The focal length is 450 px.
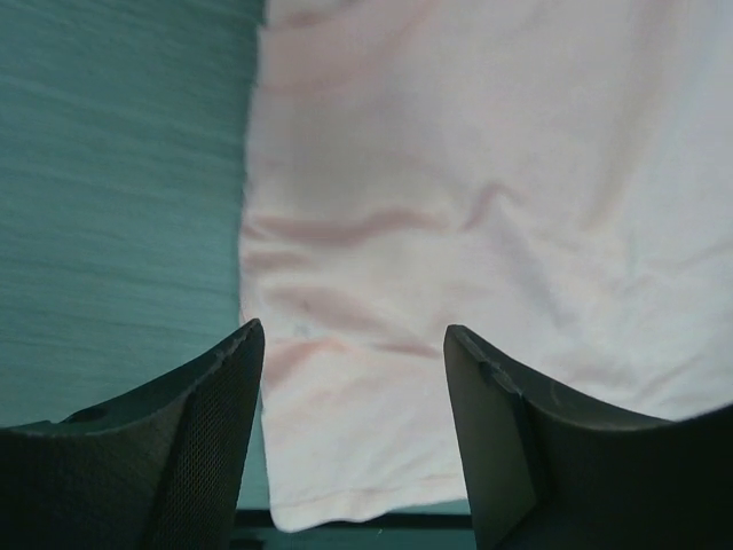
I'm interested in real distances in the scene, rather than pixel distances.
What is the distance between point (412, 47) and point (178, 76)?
9.0 cm

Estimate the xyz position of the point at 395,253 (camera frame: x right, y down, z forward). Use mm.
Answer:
(14, -12, 220)

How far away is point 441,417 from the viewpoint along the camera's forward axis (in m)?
0.284

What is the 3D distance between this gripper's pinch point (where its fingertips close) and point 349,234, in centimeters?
7.2

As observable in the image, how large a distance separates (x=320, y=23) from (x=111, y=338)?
0.555ft

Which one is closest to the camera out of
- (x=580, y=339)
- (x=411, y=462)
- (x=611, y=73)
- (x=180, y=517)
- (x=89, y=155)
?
(x=180, y=517)

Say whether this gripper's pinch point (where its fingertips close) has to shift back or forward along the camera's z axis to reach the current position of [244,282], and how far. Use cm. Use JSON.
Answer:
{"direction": "forward", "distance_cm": 6.3}

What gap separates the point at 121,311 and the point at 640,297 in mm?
282

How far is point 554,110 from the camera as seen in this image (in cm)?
20.0

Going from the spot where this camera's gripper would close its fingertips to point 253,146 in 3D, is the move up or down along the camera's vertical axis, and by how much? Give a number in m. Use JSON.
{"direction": "up", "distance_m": 0.072}

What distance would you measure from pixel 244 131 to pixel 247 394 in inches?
4.21

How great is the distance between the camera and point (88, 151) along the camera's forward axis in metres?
0.173

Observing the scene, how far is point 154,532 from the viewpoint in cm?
7.2

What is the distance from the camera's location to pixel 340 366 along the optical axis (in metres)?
0.248

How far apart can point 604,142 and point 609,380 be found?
164 mm

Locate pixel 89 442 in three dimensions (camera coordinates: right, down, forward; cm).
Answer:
(-3.3, 2.0, 5.3)

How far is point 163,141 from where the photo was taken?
0.176m

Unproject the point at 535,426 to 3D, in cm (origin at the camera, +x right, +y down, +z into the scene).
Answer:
(2.8, 2.5, 7.5)

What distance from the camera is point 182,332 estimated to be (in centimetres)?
22.0

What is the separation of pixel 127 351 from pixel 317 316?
0.094 meters

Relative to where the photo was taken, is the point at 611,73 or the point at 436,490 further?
the point at 436,490

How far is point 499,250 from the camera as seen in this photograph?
230mm

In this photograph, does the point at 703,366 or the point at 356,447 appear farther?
the point at 703,366

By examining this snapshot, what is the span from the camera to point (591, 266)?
0.246 meters

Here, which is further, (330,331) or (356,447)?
(356,447)

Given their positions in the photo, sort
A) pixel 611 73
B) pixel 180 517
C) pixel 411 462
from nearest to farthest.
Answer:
pixel 180 517, pixel 611 73, pixel 411 462

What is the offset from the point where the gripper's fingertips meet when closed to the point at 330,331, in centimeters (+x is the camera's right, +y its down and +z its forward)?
(-1.6, 1.0, 8.6)
